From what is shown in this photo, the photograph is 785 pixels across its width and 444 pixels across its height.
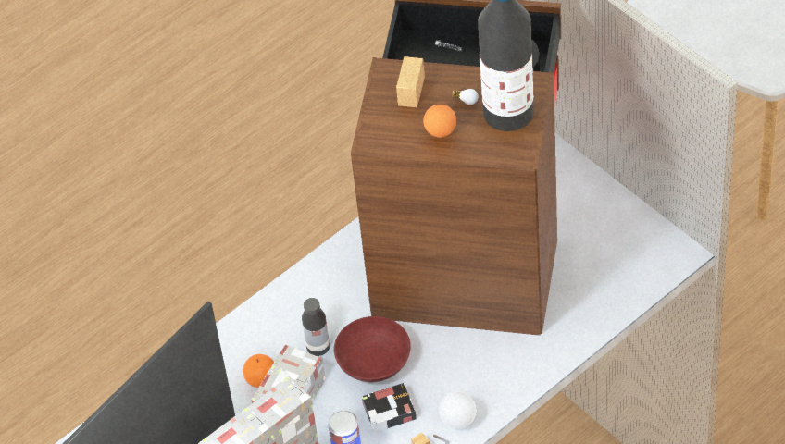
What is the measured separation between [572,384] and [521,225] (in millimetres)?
1264

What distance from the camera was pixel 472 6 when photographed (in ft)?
14.645

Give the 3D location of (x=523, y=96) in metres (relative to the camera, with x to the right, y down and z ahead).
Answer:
(0.222, -0.213, 4.188)

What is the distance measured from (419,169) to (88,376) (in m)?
1.700

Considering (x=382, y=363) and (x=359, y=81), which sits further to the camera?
(x=359, y=81)

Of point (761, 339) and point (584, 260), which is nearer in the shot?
point (584, 260)

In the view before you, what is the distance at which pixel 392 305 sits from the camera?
15.010ft

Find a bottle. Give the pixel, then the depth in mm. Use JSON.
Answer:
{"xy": [315, 327], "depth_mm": 4505}

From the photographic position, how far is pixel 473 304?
452.9cm

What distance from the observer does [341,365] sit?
450.4cm

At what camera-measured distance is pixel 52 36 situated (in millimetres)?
6364

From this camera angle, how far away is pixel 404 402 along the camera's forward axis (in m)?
4.464

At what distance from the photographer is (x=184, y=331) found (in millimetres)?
4085

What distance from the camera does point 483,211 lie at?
4.301 m

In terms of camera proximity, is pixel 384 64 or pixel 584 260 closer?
pixel 384 64

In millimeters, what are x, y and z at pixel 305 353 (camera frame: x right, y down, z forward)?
(-159, 240, 4493)

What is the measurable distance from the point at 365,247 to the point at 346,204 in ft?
4.980

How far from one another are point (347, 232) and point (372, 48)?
5.201ft
